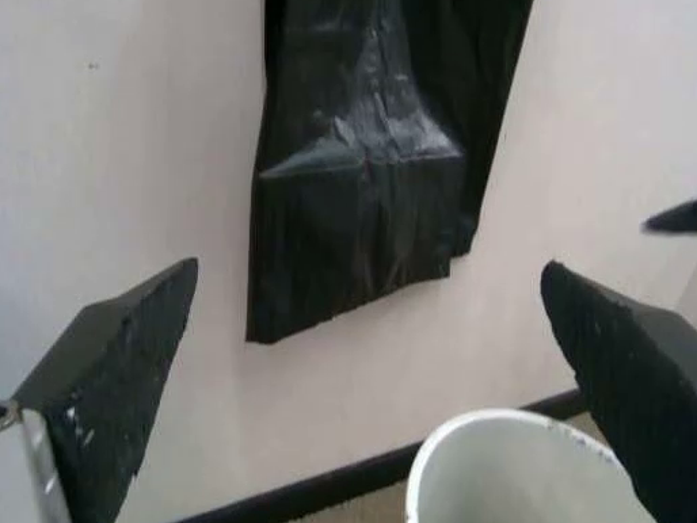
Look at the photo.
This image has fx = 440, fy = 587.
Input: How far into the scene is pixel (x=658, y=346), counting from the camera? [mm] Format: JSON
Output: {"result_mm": 85}
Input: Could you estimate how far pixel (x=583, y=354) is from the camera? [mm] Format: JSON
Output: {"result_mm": 106}
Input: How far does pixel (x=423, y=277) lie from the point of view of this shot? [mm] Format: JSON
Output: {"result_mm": 601}
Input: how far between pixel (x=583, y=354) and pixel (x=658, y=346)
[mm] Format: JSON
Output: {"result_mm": 22}
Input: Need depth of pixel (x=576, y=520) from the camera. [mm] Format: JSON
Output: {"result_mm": 470}
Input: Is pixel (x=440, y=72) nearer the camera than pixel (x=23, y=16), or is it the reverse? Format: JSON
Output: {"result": "pixel (x=23, y=16)"}
